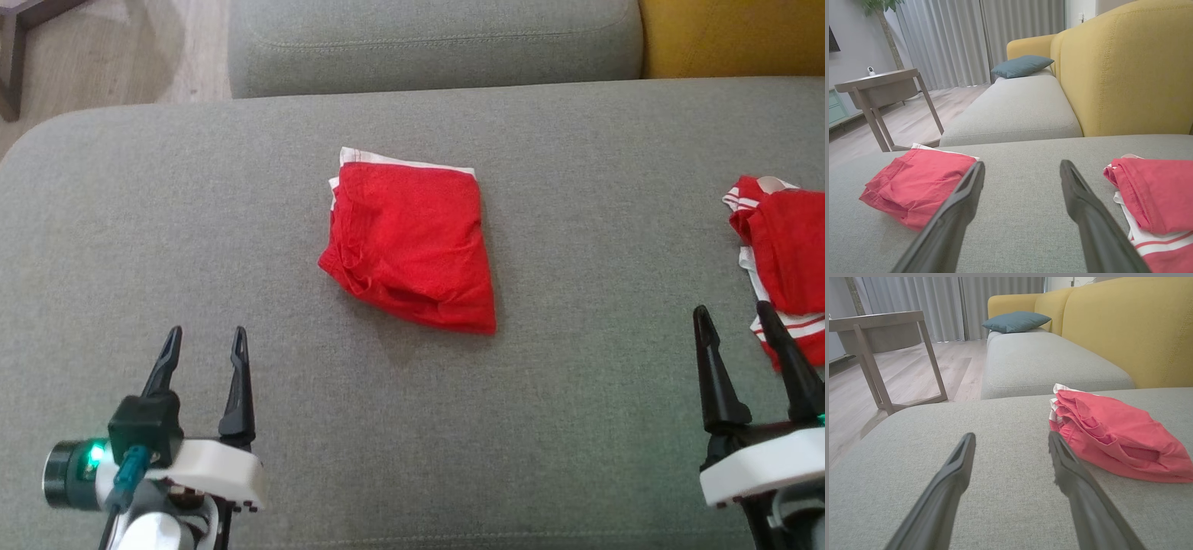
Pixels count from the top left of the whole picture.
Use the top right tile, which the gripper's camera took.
1. camera to the garment at (x=918, y=183) longer than camera to the yellow backrest at (x=1133, y=71)?
no
2. camera to the surface at (x=1063, y=90) longer than camera to the surface at (x=1173, y=55)?
yes
3. camera to the surface at (x=994, y=52) longer than camera to the surface at (x=1148, y=87)?
yes
4. camera to the surface at (x=1130, y=203) longer than camera to the surface at (x=867, y=235)?
no
5. Give me the range from the camera to the surface at (x=990, y=42). In centimetres, please.
358.6
6. What's the spatial distance between the yellow backrest at (x=1133, y=71) and the garment at (x=918, y=183) in centimetres?
56.7
